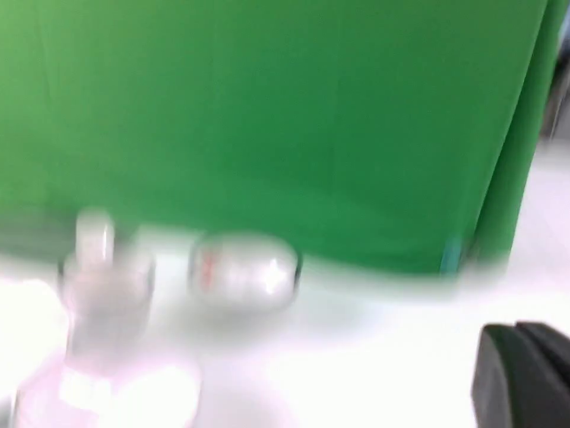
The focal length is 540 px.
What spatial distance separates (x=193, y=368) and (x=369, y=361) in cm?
15.8

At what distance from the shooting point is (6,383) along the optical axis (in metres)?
0.427

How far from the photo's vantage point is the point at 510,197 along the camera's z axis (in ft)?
2.025

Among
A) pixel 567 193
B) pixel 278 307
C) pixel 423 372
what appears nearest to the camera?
pixel 423 372

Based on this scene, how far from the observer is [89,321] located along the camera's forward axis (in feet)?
1.513

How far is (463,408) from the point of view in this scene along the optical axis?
0.449 meters

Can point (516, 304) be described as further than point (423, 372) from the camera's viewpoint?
Yes

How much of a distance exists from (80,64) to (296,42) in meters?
0.235

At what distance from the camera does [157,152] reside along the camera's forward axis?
62.5 cm

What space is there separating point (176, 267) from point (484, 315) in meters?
0.341

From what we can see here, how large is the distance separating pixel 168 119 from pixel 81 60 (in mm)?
106

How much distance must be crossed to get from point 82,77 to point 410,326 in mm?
436

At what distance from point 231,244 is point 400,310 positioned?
19.3cm

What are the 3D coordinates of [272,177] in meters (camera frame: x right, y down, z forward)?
(-0.014, -0.041, 0.613)

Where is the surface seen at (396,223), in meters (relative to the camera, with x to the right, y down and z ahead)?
(0.129, 0.011, 0.614)

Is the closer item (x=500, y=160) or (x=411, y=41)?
(x=411, y=41)

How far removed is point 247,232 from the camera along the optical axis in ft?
2.157

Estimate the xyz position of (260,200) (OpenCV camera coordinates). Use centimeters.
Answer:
(-2.9, -1.6, 63.2)

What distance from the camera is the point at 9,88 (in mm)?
622

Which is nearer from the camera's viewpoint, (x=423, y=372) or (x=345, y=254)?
(x=423, y=372)

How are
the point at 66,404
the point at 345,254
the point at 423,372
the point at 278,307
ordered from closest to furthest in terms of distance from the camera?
the point at 66,404, the point at 423,372, the point at 278,307, the point at 345,254

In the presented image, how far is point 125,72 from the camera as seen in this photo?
58.7 centimetres

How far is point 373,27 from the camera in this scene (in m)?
0.517
